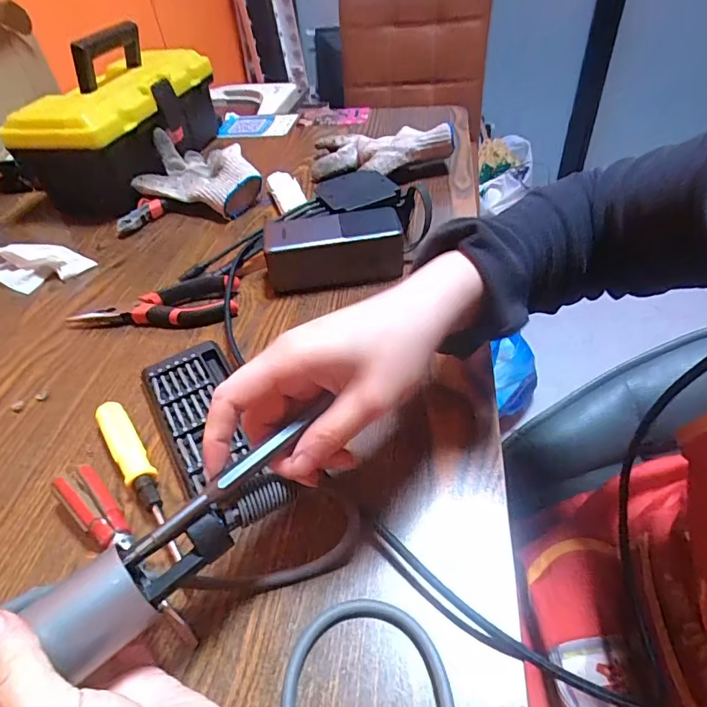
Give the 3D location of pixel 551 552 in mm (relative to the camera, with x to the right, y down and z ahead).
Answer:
(173, 174, 413)

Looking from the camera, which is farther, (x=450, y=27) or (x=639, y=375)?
(x=450, y=27)

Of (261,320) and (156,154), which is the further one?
(156,154)

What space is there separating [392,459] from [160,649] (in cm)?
16.8

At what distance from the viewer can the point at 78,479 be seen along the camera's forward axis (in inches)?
11.89

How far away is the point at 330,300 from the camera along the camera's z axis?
0.449m

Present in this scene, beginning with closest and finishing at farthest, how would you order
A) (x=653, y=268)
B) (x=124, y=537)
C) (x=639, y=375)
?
(x=124, y=537) < (x=653, y=268) < (x=639, y=375)

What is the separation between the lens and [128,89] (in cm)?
57.5

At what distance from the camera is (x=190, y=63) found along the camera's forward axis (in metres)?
0.663

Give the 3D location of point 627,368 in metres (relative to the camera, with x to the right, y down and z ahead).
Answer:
(0.309, 0.017, 0.533)

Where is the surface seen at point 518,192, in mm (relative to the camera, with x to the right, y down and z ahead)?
(529, -516, 1515)

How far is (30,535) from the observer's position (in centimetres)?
29.9

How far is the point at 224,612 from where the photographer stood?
26.0cm

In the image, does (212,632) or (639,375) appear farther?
(639,375)

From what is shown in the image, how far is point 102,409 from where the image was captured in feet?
1.143

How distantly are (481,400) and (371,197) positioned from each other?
247 millimetres

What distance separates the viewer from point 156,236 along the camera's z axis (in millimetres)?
564

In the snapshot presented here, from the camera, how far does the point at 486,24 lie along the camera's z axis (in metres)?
1.056

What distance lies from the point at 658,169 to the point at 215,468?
307mm

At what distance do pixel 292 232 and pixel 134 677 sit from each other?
0.353 metres

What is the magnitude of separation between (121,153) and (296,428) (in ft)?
1.621

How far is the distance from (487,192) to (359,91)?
1.686ft

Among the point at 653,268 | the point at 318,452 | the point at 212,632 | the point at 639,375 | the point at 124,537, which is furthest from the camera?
the point at 639,375
